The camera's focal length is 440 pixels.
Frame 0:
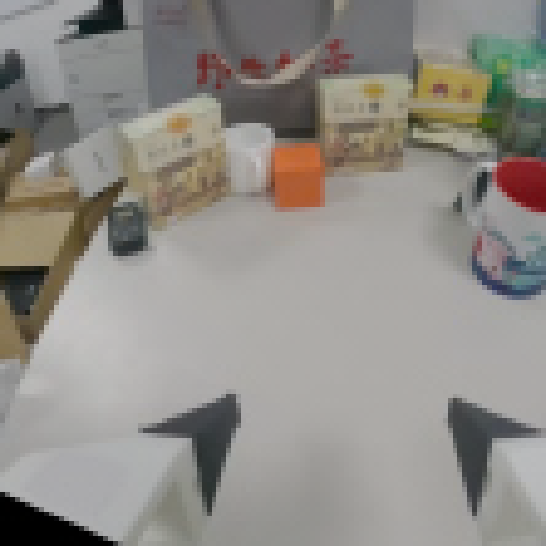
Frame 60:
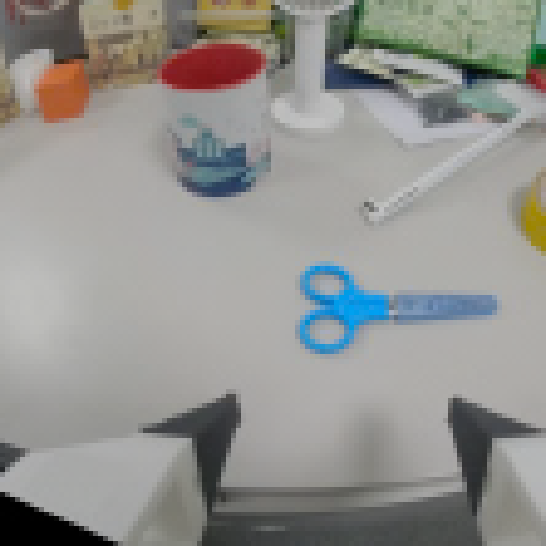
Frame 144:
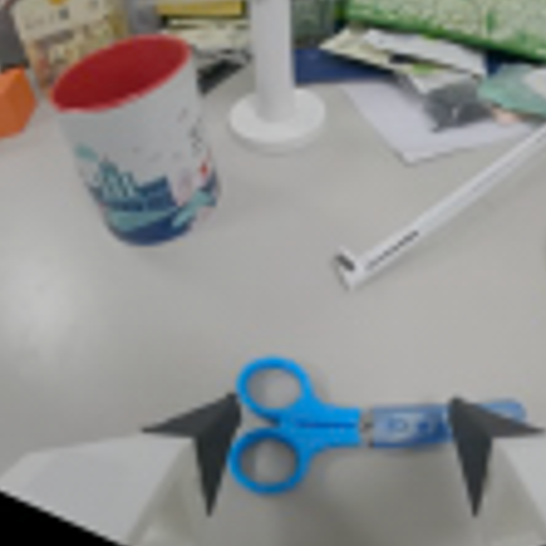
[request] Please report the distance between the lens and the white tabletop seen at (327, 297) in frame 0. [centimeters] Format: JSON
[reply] {"result_cm": 36.3}
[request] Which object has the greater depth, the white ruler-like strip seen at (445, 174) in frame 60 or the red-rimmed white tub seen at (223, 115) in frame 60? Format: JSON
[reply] {"result": "white ruler-like strip"}
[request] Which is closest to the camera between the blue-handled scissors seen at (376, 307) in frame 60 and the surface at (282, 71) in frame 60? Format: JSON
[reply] {"result": "blue-handled scissors seen at (376, 307) in frame 60"}
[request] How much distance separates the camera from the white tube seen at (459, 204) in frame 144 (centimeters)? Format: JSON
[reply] {"result_cm": 22.1}
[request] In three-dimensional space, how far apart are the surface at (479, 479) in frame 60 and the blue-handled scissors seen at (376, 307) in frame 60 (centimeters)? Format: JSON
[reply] {"result_cm": 16.2}
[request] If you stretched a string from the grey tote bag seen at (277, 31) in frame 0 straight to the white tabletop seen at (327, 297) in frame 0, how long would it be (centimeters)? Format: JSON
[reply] {"result_cm": 28.4}
